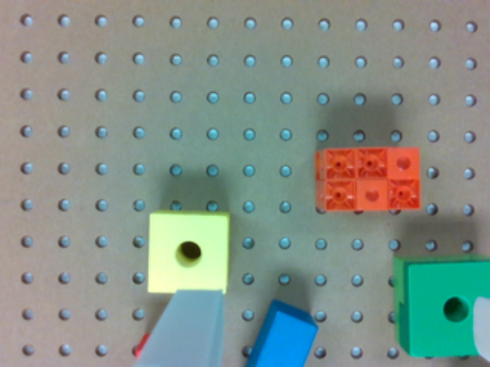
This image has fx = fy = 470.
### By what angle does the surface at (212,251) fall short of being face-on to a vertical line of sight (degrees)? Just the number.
1

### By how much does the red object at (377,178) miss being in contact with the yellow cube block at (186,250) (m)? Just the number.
0.058

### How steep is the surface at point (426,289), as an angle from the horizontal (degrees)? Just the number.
1

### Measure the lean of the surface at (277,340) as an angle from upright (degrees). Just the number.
88

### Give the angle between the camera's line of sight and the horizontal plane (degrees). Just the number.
89

